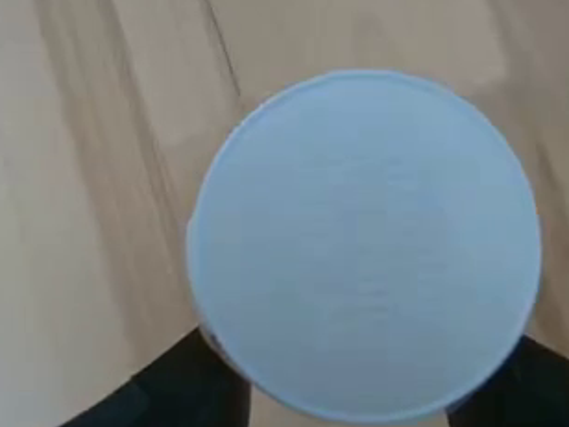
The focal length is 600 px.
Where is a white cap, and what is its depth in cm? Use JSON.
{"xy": [366, 237], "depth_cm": 7.4}
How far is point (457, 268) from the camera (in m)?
0.074
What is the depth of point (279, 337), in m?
0.073
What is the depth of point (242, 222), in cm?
7.5
